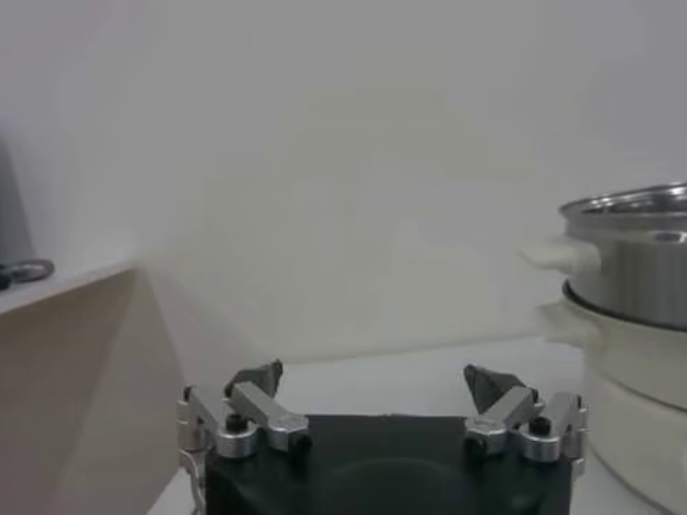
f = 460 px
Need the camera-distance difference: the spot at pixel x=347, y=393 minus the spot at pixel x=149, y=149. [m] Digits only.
-0.148
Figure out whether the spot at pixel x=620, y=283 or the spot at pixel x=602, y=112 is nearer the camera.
spot at pixel x=620, y=283
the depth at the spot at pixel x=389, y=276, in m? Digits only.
0.696
